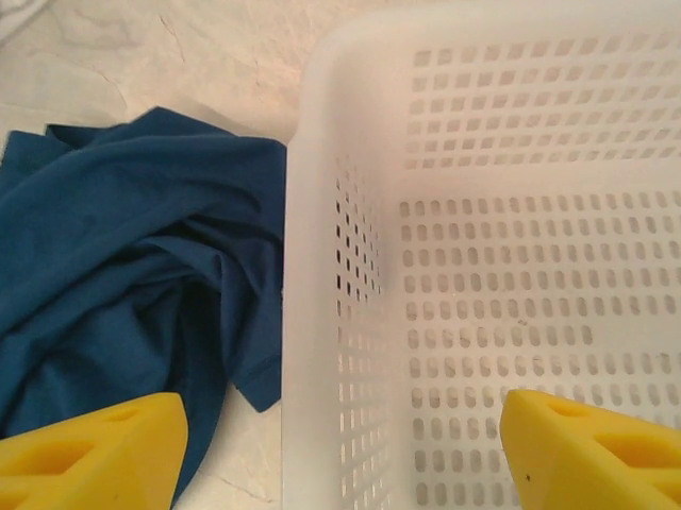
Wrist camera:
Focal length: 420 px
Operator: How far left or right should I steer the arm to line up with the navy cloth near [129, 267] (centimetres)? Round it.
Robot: Left 11 cm.
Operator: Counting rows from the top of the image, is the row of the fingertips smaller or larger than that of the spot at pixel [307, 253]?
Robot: Larger.
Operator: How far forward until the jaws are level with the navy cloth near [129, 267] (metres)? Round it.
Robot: ~0.12 m.
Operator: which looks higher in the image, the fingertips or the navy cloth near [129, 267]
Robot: The navy cloth near [129, 267].
